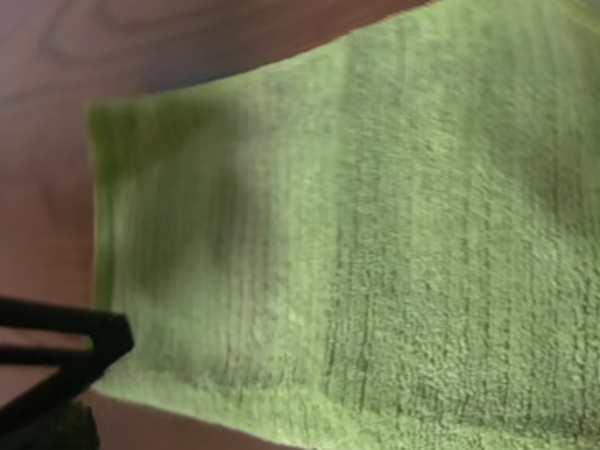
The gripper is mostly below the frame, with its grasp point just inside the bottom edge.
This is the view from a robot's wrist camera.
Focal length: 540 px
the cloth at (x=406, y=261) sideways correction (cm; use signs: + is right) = 2.1
